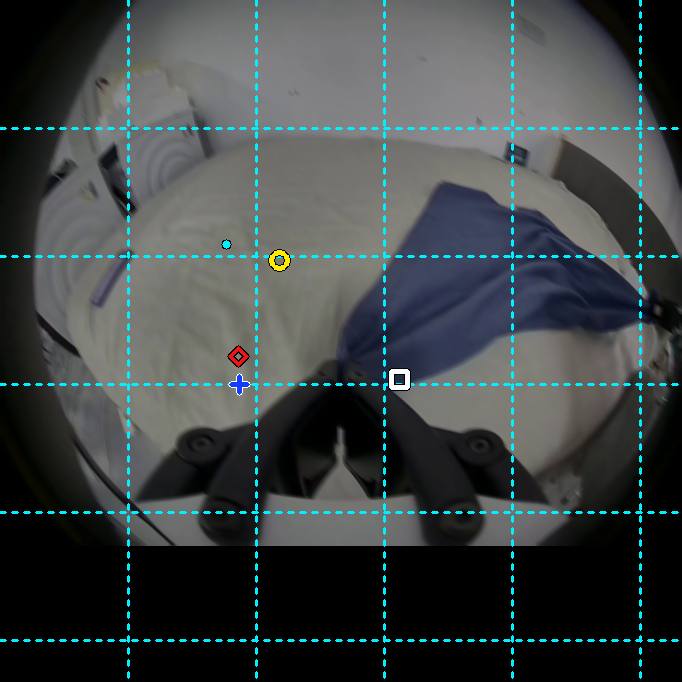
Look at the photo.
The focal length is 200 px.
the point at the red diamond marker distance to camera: 18.4 centimeters.
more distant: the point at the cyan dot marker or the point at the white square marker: The point at the cyan dot marker.
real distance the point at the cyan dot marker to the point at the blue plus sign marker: 23.2 centimeters.
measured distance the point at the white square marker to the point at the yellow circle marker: 21.3 centimeters.
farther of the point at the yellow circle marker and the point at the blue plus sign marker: The point at the yellow circle marker.
